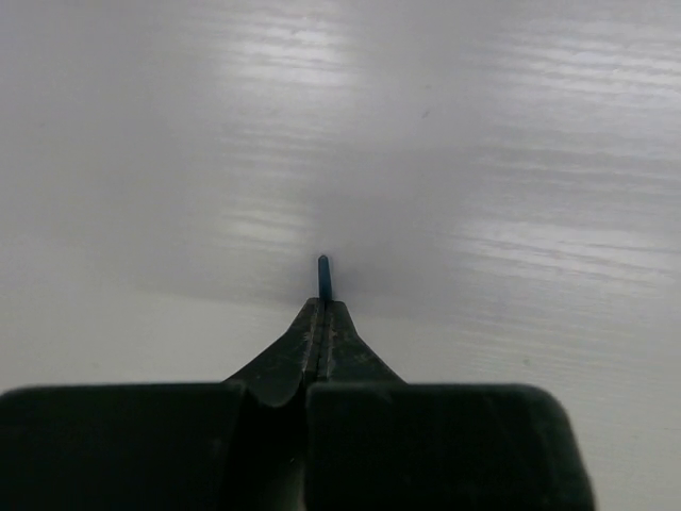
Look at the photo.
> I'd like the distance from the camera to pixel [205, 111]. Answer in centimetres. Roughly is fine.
13
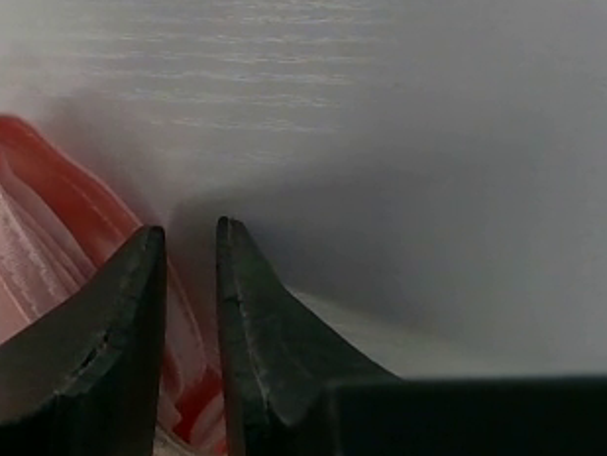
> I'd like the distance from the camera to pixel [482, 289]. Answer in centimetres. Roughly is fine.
14
